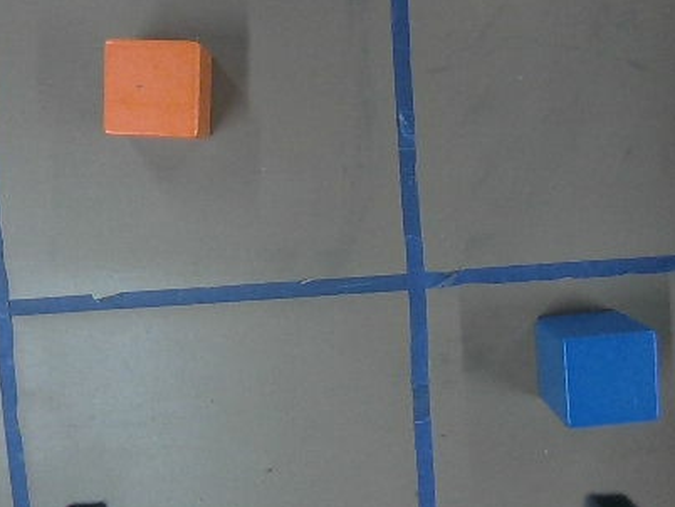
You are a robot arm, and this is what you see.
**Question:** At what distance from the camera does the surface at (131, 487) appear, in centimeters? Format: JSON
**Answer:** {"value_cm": 47.0}

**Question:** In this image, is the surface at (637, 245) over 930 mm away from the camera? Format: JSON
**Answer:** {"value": false}

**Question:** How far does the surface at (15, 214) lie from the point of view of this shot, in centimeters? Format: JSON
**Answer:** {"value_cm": 44.5}

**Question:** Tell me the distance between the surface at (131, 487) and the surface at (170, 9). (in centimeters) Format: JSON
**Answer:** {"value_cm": 28.4}

